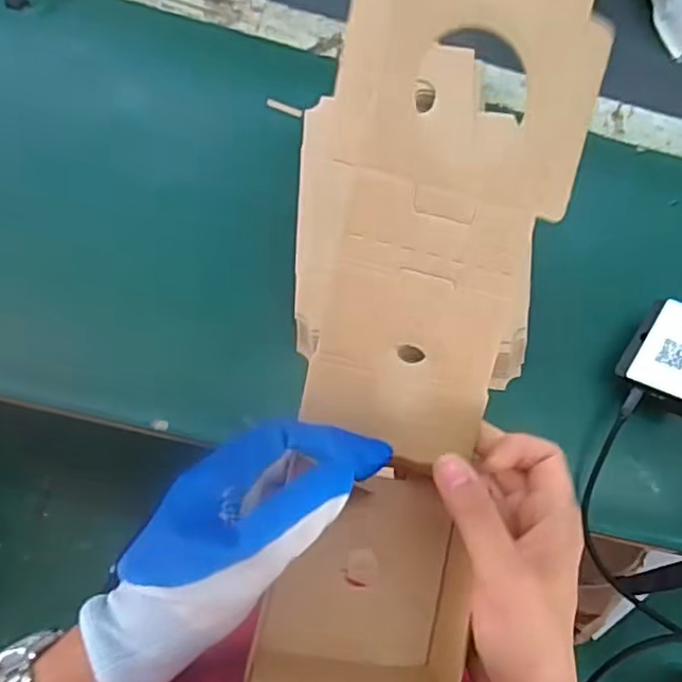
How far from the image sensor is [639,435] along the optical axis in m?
0.551

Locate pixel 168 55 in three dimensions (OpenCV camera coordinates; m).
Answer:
(-0.139, -0.232, 0.624)

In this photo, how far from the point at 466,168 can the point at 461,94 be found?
0.103 ft

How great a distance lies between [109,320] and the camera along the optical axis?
556 mm

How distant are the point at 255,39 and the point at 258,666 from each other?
52.3 cm

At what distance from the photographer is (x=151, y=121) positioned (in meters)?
0.602

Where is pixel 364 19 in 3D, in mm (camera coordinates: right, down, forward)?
(13, -139, 321)

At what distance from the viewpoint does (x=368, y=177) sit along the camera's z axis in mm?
326

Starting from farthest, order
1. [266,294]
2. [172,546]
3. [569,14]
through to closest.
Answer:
[266,294] → [569,14] → [172,546]

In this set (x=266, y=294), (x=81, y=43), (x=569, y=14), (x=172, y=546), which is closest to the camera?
(x=172, y=546)

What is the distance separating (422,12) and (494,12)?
0.033 m

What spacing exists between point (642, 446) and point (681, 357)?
0.288 feet

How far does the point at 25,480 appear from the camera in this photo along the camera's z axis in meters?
1.329

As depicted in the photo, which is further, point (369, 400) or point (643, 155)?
point (643, 155)

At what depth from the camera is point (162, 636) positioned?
0.275m

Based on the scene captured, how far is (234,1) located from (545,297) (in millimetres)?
373

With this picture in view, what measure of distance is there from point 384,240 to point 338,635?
20.4 centimetres

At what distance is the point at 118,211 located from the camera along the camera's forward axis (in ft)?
1.897

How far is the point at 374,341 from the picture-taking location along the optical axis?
0.337m

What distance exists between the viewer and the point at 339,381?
0.340m

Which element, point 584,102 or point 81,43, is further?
point 81,43

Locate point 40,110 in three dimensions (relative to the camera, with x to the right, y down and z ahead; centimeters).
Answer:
(-23.9, -17.9, 60.8)
